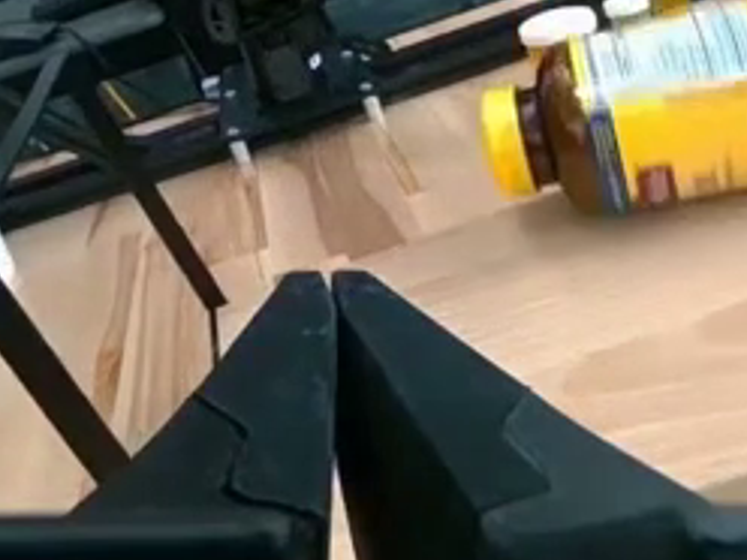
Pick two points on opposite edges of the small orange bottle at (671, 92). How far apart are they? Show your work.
Physical span ≈ 7.1 cm
Edge pixels: (657, 19), (692, 199)
Span in the image = sqrt((692 - 657)^2 + (199 - 19)^2) = 183 px
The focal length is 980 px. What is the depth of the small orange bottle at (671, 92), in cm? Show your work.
Distance = focal length * physical span / span in the image = 980 * 7.1 / 183 = 38.0 cm
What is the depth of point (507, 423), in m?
0.069
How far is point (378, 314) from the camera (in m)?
0.091
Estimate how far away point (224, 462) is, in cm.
6.4
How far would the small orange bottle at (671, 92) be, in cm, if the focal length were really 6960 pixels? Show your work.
Distance = focal length * physical span / span in the image = 6960 * 7.1 / 183 = 270.0 cm
